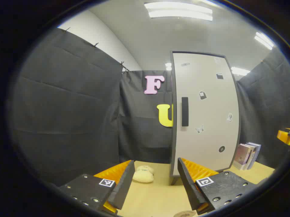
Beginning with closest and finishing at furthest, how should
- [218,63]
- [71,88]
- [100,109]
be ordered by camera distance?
1. [218,63]
2. [71,88]
3. [100,109]

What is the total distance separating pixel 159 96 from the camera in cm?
131.0

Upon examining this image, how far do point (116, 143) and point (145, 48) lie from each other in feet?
10.187

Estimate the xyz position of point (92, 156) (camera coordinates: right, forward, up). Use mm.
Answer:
(-625, 865, -611)

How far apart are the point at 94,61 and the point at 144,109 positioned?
3.325 ft

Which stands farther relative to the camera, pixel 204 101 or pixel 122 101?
pixel 122 101

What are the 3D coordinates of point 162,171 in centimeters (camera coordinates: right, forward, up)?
(13.7, 64.8, -61.0)

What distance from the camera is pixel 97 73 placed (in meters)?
1.088

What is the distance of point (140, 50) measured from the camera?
2730 millimetres

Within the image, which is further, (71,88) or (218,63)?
(71,88)

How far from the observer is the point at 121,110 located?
4.212 feet

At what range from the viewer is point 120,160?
1.146 metres

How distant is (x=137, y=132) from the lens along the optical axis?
1.182 metres

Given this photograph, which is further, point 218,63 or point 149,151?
point 149,151

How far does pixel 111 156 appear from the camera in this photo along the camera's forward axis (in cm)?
109.8

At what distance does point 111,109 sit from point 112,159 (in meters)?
0.781

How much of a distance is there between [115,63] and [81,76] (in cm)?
72.2

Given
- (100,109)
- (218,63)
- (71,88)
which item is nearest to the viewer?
(218,63)

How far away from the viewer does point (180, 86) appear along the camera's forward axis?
18.73 inches

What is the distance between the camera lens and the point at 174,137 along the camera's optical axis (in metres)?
0.441

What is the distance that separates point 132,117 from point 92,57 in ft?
3.492

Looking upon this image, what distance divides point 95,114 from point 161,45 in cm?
276.4

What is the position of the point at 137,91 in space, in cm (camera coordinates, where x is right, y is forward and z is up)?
(-10.8, 136.8, 27.8)
